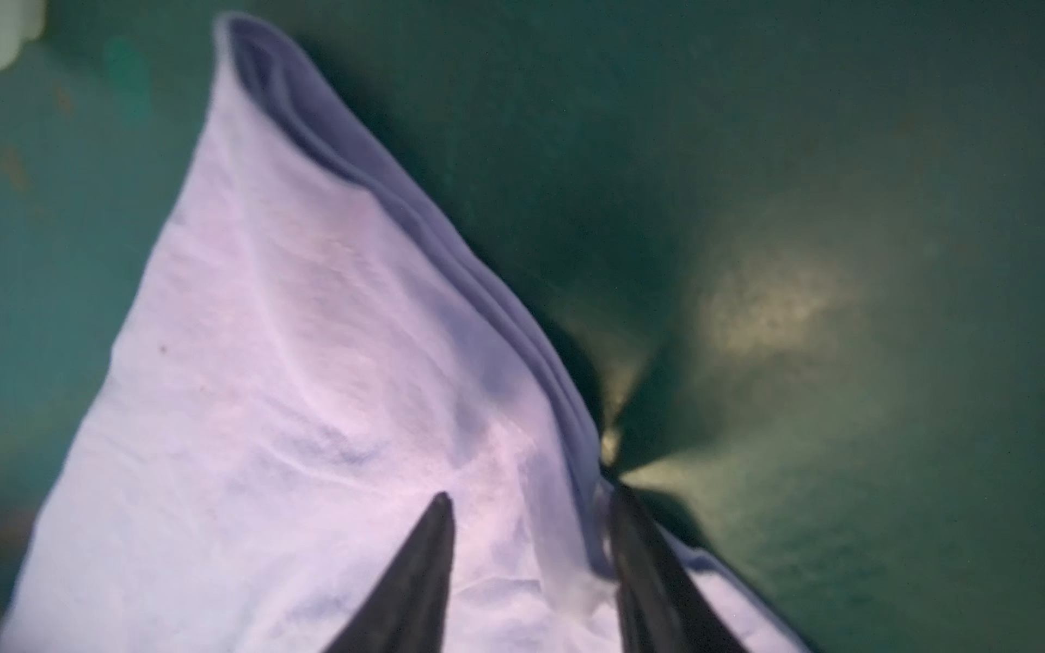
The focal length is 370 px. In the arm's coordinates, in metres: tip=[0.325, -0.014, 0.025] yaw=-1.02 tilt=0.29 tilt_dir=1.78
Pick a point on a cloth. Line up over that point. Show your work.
Cloth: at (335, 375)
Going straight down, the gripper lands at: (527, 488)
Error right in the image ≈ -0.058 m
Error up in the image ≈ 0.024 m
Image right, in the arm's axes = (cos(yaw), sin(yaw)) = (cos(-1.02), sin(-1.02)) = (0.523, -0.852)
Image up, in the arm's axes = (-sin(yaw), cos(yaw)) = (0.852, 0.523)
Move = error right · image right + error up · image up = -0.058 · (0.523, -0.852) + 0.024 · (0.852, 0.523) = (-0.010, 0.062) m
New position = tip + move = (0.325, -0.014) + (-0.010, 0.062) = (0.315, 0.048) m
Distance to move = √((-0.010)² + 0.062²) = 0.063 m
Lined up already (within 0.02 m)? 0.063 ≥ 0.02, so no
